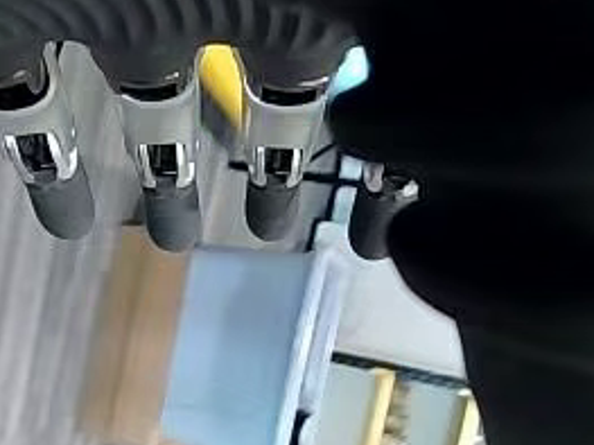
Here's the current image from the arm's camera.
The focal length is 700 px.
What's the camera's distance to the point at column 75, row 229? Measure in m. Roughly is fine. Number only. 0.19
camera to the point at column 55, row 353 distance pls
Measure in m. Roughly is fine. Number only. 1.06
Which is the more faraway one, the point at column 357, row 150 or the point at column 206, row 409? point at column 206, row 409
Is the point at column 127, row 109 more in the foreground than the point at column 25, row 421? yes
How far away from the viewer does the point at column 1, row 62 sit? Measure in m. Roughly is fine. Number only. 0.11
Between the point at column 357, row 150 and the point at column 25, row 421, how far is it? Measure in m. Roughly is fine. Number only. 1.06
